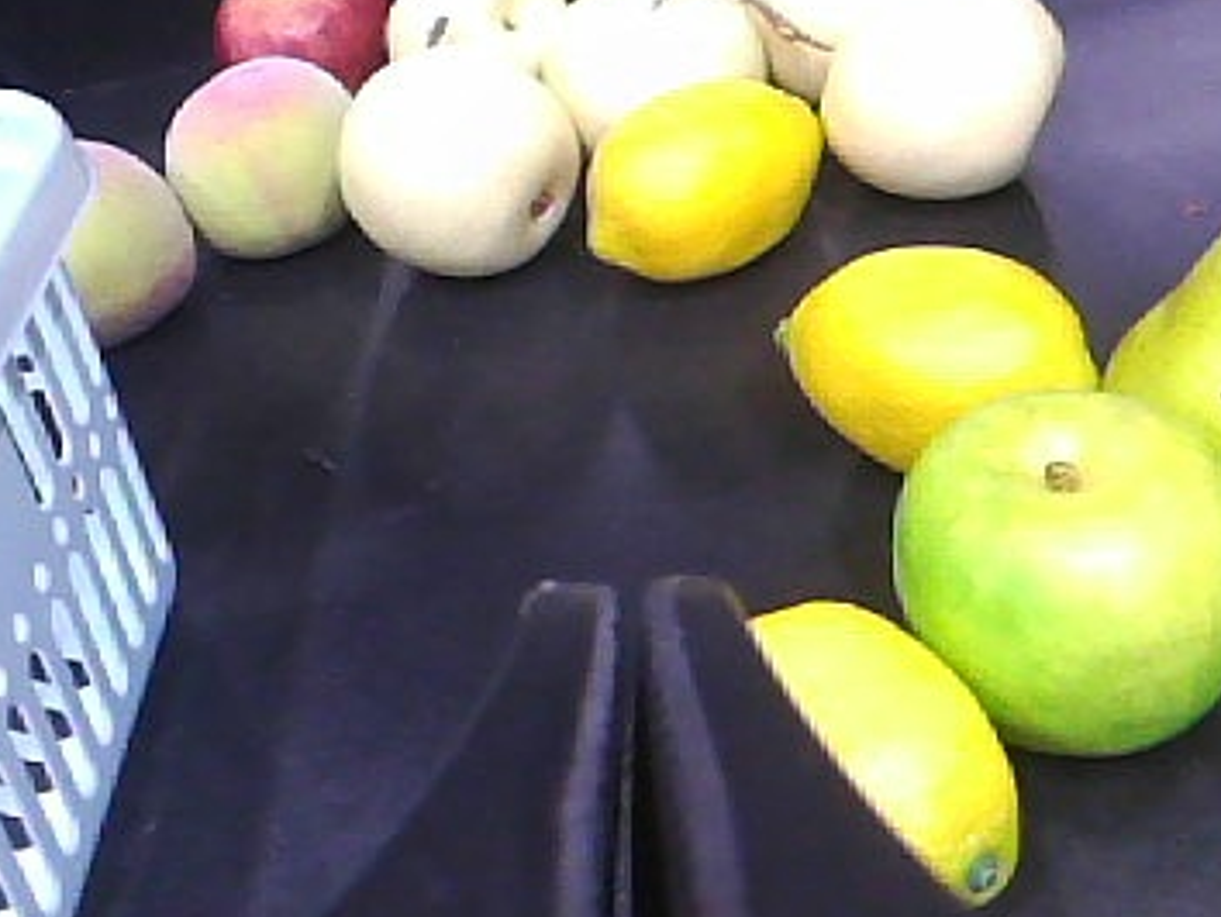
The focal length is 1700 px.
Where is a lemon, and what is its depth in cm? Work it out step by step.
Position in the image: (895, 718)
Edge pixels: (804, 604), (1016, 868)
Size in pixels = √((1016 - 804)² + (868 - 604)²) = 339 px
Physical size ≈ 7.0 cm
Depth = focal length · physical size / size in pixels = 1700 · 7.0 / 339 = 35.1 cm
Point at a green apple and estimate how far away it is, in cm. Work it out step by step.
Position in the image: (1074, 536)
Edge pixels: (1076, 391), (1076, 753)
Size in pixels = 753 - 391 = 362 px
Physical size ≈ 8.1 cm
Depth = focal length · physical size / size in pixels = 1700 · 8.1 / 362 = 38.0 cm
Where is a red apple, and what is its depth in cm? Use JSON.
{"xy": [305, 8], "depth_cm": 70.6}
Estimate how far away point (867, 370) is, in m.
0.459
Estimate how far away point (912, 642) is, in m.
0.374
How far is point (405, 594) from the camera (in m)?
0.492
